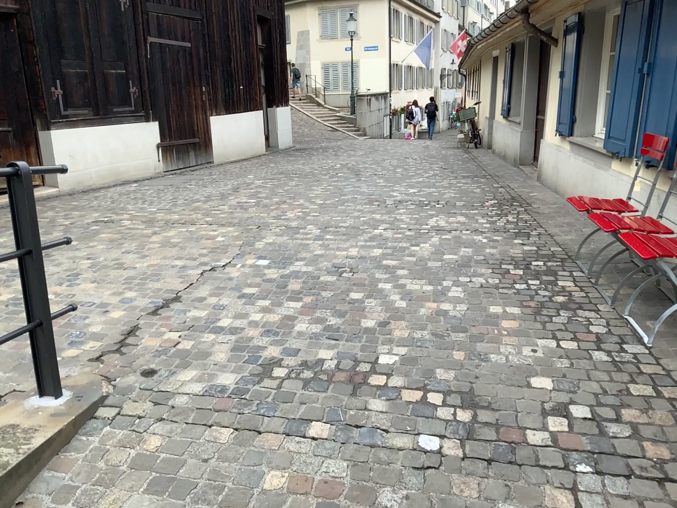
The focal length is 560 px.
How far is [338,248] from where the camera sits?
4.59 metres

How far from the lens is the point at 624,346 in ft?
9.07

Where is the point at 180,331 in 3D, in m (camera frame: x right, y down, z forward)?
(-0.85, 0.42, 3.11)

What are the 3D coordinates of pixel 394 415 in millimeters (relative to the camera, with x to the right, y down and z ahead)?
(248, 652, 2277)

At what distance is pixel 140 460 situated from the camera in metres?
2.06

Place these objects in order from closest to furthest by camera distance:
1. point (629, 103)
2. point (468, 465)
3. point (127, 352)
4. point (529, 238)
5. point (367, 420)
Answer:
1. point (468, 465)
2. point (367, 420)
3. point (127, 352)
4. point (629, 103)
5. point (529, 238)

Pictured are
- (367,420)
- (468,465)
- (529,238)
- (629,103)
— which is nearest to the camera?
(468,465)

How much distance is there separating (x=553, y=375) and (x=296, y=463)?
1244 mm

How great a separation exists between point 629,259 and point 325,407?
2.81m

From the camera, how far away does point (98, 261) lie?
438 centimetres

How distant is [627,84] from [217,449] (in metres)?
4.09

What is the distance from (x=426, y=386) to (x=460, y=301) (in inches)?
40.8

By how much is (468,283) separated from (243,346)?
62.9 inches

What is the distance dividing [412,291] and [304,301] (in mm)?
701

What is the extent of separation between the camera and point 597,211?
3.77 meters

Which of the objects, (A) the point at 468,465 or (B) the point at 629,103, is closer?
(A) the point at 468,465

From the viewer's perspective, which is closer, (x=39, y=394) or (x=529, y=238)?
(x=39, y=394)

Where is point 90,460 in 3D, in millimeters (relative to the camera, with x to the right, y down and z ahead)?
(-889, 754, 2059)

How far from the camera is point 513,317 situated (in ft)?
10.3

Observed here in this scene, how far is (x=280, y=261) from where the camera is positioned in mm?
4293

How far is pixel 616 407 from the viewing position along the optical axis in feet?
7.48

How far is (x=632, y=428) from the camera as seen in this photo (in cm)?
215
